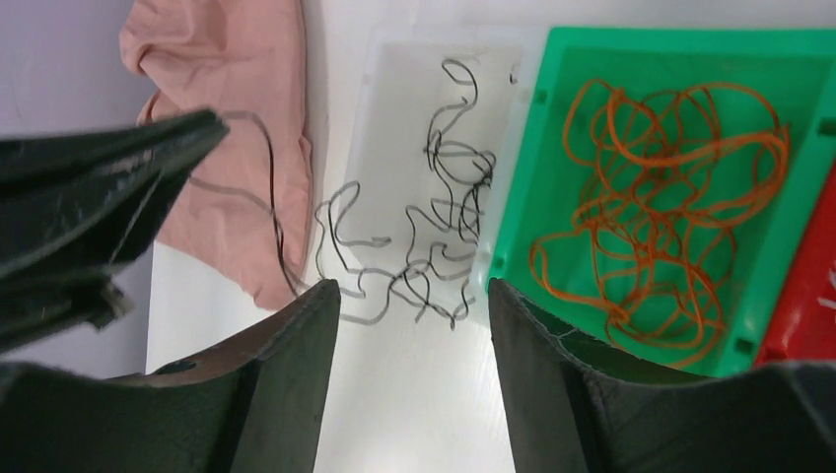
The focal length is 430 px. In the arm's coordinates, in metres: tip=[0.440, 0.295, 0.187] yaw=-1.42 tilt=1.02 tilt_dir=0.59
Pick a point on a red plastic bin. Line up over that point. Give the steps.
Red plastic bin: at (800, 339)
Going straight down, the gripper lands at: (526, 265)
Offset right in the image ≈ 0.116 m
Offset up in the image ≈ -0.023 m
Image right, in the arm's axes = (cos(yaw), sin(yaw)) = (cos(-1.42), sin(-1.42)) = (0.150, -0.989)
Image up, in the arm's axes = (-sin(yaw), cos(yaw)) = (0.989, 0.150)
Move = offset right · image right + offset up · image up = 0.116 · (0.150, -0.989) + (-0.023) · (0.989, 0.150) = (-0.005, -0.118) m
Target = tip + move = (0.440, 0.295) + (-0.005, -0.118) = (0.435, 0.177) m
Length of the move = √((-0.005)² + (-0.118)²) = 0.118 m
Lined up already (within 0.02 m)? 0.118 ≥ 0.02, so no
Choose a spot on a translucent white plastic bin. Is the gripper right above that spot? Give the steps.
Translucent white plastic bin: at (407, 86)
Going straight down, the gripper lands at: (526, 265)
Offset right in the image ≈ -0.099 m
Offset up in the image ≈ 0.128 m
Image right, in the arm's axes = (cos(yaw), sin(yaw)) = (cos(-1.42), sin(-1.42)) = (0.150, -0.989)
Image up, in the arm's axes = (-sin(yaw), cos(yaw)) = (0.989, 0.150)
Move = offset right · image right + offset up · image up = -0.099 · (0.150, -0.989) + 0.128 · (0.989, 0.150) = (0.112, 0.117) m
Target = tip + move = (0.440, 0.295) + (0.112, 0.117) = (0.552, 0.412) m
Length of the move = √(0.112² + 0.117²) = 0.162 m
Lined up (within 0.02 m)? 0.162 ≥ 0.02, so no
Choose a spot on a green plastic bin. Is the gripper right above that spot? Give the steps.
Green plastic bin: at (649, 61)
Going straight down, the gripper lands at: (526, 265)
Offset right in the image ≈ 0.063 m
Offset up in the image ≈ 0.100 m
Image right, in the arm's axes = (cos(yaw), sin(yaw)) = (cos(-1.42), sin(-1.42)) = (0.150, -0.989)
Image up, in the arm's axes = (-sin(yaw), cos(yaw)) = (0.989, 0.150)
Move = offset right · image right + offset up · image up = 0.063 · (0.150, -0.989) + 0.100 · (0.989, 0.150) = (0.108, -0.047) m
Target = tip + move = (0.440, 0.295) + (0.108, -0.047) = (0.548, 0.248) m
Length of the move = √(0.108² + (-0.047)²) = 0.118 m
Lined up (within 0.02 m)? 0.118 ≥ 0.02, so no
